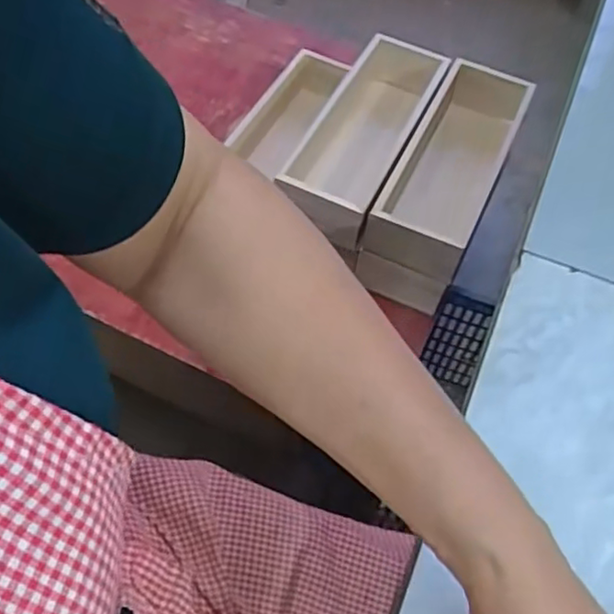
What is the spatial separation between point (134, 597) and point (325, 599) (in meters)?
0.137

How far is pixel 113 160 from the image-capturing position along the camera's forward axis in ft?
0.795

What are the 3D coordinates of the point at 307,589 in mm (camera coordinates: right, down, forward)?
(1, 182, 404)

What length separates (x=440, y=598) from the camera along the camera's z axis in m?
0.334

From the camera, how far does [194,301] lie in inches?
10.70

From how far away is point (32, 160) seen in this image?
0.703ft

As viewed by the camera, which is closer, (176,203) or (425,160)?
(176,203)

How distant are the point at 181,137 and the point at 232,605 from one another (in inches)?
10.80

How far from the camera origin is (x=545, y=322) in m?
0.432

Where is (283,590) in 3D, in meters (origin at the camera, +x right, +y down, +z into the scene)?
(-0.015, 0.180, 0.398)

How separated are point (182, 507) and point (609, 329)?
30.9 centimetres

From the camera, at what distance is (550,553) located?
9.73 inches

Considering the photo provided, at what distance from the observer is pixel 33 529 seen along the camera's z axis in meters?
0.147

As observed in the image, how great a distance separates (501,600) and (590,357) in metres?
0.228

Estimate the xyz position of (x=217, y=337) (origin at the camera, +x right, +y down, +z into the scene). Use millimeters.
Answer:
(-39, 13, 274)

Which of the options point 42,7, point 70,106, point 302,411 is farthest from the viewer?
point 302,411

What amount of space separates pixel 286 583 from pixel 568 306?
0.267m

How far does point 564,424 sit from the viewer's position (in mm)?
395

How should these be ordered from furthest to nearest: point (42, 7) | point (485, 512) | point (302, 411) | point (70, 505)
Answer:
point (302, 411)
point (485, 512)
point (42, 7)
point (70, 505)

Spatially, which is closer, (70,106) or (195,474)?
(70,106)

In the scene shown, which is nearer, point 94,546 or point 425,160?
point 94,546

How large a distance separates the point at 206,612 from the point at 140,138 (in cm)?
27.1

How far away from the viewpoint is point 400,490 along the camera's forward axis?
257 mm
